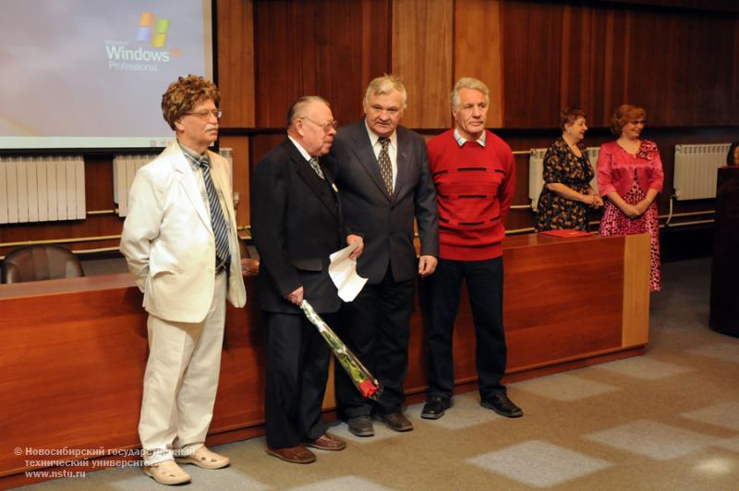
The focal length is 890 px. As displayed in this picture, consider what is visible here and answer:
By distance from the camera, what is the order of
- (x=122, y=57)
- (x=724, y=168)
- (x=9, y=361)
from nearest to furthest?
1. (x=9, y=361)
2. (x=724, y=168)
3. (x=122, y=57)

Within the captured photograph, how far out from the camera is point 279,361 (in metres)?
3.52

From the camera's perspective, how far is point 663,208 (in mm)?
9219

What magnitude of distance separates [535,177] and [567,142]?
268cm

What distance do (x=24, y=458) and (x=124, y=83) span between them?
4.15 metres

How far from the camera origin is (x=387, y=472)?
3.45 metres

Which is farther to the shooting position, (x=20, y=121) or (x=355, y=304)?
(x=20, y=121)

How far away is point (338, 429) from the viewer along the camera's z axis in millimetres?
3943

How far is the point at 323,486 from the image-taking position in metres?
3.29

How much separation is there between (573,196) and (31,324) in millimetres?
3431

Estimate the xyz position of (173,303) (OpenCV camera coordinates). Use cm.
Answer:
(-70, 21, 317)

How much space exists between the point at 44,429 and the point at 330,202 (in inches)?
54.4

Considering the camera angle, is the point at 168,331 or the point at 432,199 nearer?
the point at 168,331

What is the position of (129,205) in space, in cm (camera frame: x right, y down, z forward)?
(-88, -15, 324)

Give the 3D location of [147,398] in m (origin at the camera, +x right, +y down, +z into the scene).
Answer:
(-0.83, 0.57, 3.29)

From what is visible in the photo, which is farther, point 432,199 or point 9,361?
point 432,199

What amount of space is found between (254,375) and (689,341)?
3099 millimetres

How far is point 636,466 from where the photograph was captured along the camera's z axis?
3537 mm

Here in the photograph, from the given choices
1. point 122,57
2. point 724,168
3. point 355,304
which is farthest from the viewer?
point 122,57

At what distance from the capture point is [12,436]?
126 inches

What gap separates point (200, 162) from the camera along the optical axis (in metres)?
3.31

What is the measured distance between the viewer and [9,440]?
10.5 feet

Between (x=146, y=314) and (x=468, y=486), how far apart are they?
1.41 metres
